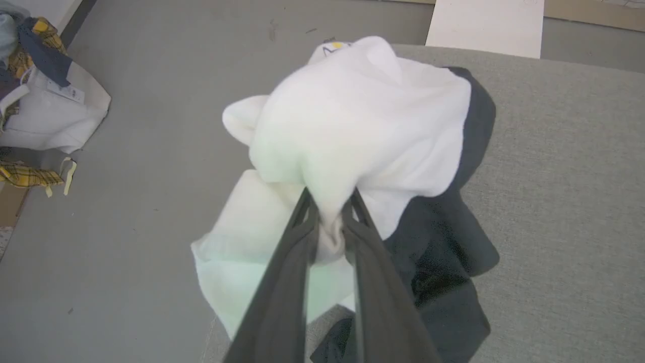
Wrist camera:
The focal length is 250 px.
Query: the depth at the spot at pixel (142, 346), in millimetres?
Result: 674 millimetres
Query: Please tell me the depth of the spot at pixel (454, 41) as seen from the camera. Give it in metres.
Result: 0.512 metres
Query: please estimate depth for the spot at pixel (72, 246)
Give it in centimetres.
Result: 82.2 centimetres
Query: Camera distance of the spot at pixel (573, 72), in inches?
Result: 9.3 inches
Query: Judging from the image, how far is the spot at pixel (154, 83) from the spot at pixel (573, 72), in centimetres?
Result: 112.5 centimetres
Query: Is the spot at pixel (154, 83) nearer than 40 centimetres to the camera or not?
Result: No
